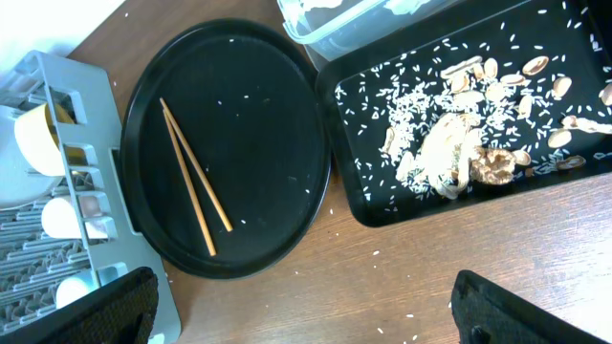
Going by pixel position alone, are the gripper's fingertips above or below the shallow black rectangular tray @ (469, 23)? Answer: below
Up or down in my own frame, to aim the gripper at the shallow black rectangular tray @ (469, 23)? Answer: up
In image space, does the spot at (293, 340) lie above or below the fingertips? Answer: below
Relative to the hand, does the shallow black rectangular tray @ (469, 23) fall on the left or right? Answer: right
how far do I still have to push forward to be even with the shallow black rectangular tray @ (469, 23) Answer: 28.4 centimetres
